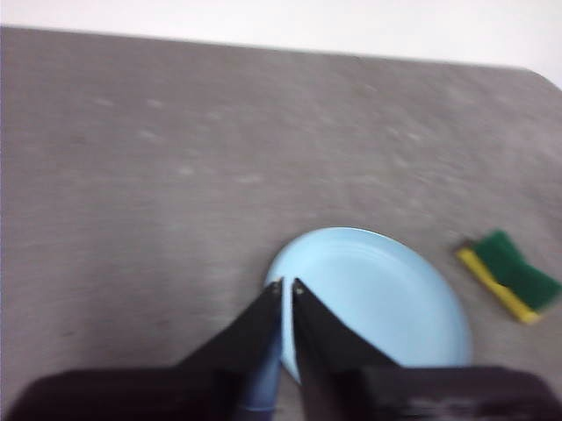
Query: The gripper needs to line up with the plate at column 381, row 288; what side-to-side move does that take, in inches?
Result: 3.9 inches right
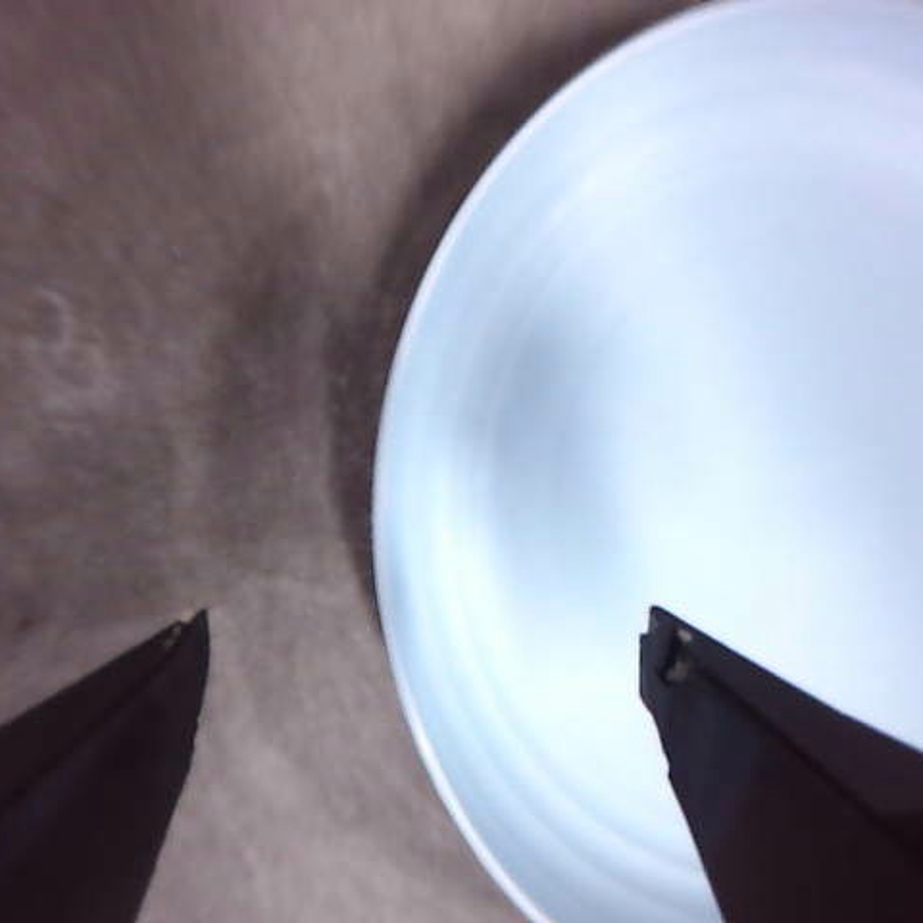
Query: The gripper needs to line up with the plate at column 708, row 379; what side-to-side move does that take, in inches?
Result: 2.3 inches right
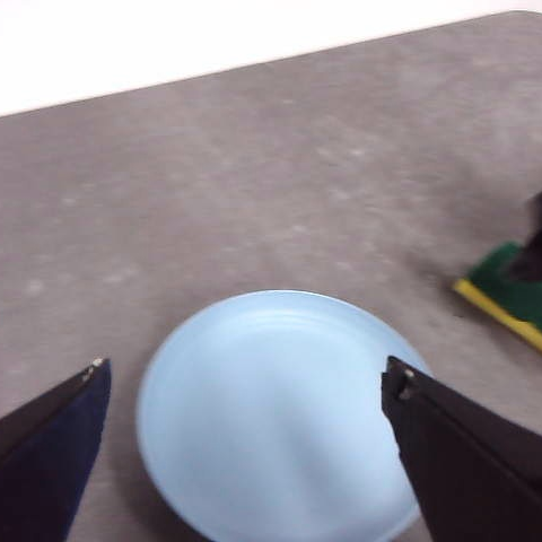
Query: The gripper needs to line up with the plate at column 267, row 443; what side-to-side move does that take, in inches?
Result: 0.5 inches right
